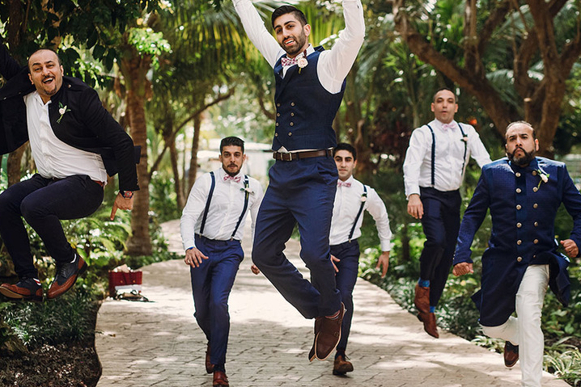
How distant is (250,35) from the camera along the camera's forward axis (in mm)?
5419

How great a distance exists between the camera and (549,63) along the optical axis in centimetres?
956

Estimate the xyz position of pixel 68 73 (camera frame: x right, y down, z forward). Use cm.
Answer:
(-192, -104, 668)

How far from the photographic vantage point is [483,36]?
11.5 metres

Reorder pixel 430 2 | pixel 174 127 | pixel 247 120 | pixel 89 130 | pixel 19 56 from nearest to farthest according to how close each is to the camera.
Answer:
pixel 89 130 → pixel 19 56 → pixel 430 2 → pixel 174 127 → pixel 247 120

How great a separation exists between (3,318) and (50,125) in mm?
2392

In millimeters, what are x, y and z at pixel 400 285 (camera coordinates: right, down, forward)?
(1646, 1385, 11616)

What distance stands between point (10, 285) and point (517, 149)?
12.1 ft

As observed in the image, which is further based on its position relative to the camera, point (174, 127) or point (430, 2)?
point (174, 127)

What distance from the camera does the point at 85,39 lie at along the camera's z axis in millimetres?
6458

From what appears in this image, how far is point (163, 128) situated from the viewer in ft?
80.1

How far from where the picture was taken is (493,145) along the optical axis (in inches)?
715

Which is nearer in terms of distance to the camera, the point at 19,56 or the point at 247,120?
the point at 19,56

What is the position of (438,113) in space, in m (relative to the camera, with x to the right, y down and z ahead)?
(1.40, -0.75, 7.28)

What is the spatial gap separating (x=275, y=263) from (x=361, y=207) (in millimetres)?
1764

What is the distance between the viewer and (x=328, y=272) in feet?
17.1

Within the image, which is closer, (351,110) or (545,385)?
(545,385)

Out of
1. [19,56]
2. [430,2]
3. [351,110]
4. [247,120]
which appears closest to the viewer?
[19,56]

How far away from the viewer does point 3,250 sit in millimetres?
8533

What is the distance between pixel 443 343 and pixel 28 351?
415 centimetres

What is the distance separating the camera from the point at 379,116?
21459 millimetres

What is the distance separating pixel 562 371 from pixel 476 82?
198 inches

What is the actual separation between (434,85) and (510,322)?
36.1ft
